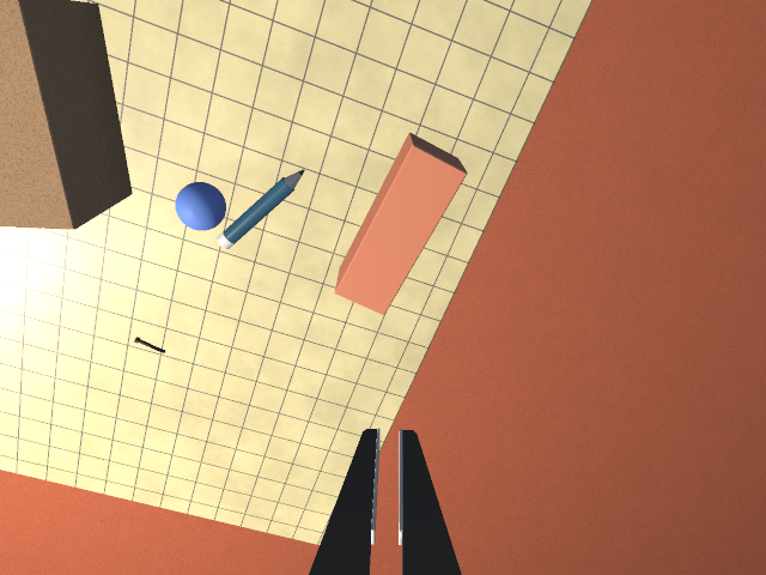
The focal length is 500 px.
Laterally, pixel 26,54 lies away from the gripper tips by 23.8 cm to the left.
Moving straight along its axis, the tool tip reaches the level of the ball after 29.4 cm.
The Euclidean distance from the gripper fingertips to the block at 399,223 is 28.4 cm.
The forward offset of the marker from the gripper's fingertips along the tool axis is 32.2 cm.
The approach-axis offset between the TCP and pixel 303,145 is 33.7 cm.
